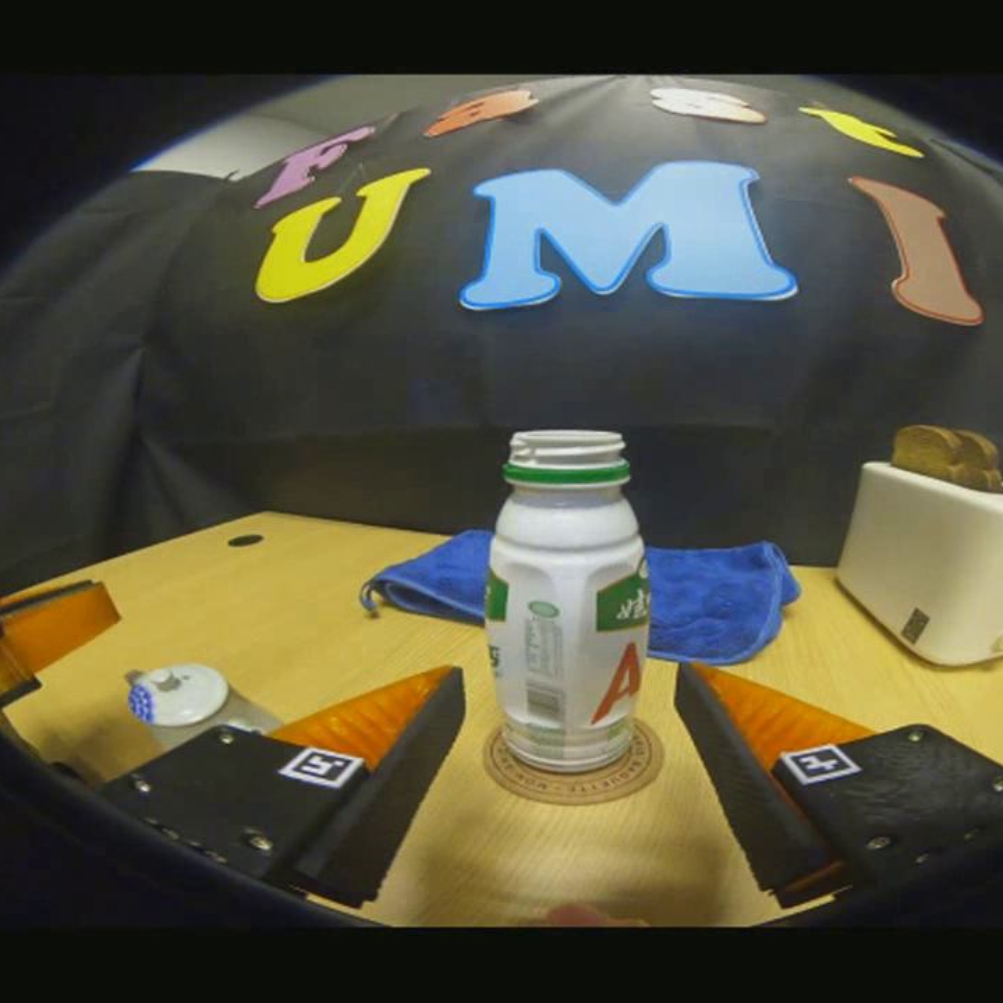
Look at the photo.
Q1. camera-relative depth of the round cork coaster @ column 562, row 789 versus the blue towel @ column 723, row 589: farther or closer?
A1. closer

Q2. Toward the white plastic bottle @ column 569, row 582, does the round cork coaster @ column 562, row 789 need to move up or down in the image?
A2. up

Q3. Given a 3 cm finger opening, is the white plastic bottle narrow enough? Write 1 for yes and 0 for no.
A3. 0

